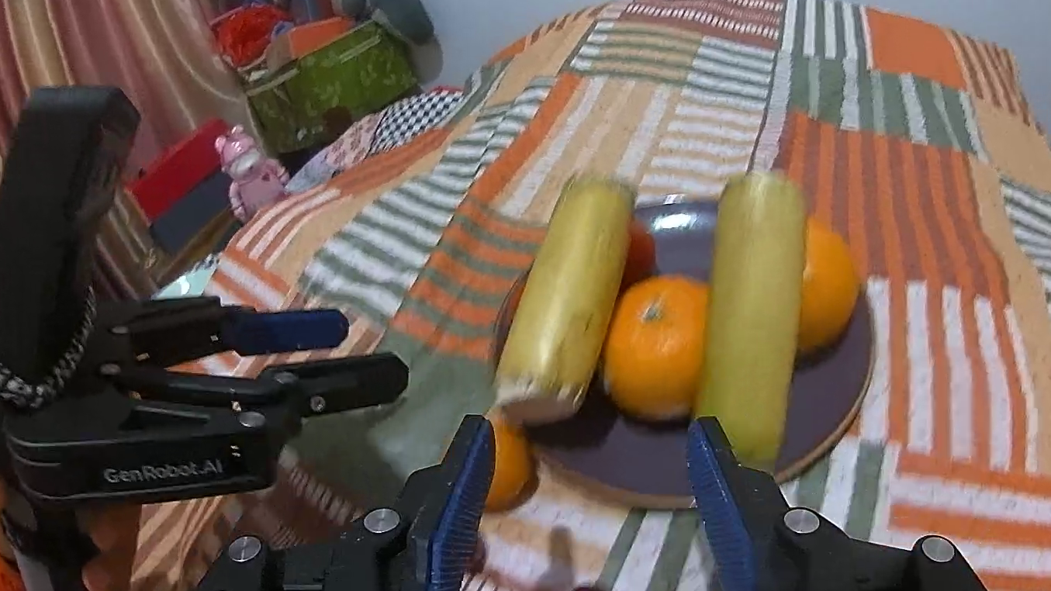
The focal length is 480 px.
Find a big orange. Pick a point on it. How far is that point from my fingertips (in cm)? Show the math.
Where the fingertips would meet: at (591, 445), depth: about 12.9 cm
Big orange: at (655, 343), depth: about 18.8 cm
Ahead = object depth - fingertip depth = 18.8 - 12.9 = 5.9 cm
Right of the fingertips: about 2.5 cm
Down from the fingertips: about -2.5 cm
Distance = sqrt(ahead^2 + right^2 + down^2) = sqrt(5.9^2 + 2.5^2 + (-2.5)^2) = 6.9 cm
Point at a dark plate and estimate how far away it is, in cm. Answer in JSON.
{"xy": [633, 462], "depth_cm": 19.5}
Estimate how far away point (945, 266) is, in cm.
23.1
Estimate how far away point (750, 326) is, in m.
0.158
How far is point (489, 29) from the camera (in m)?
1.302
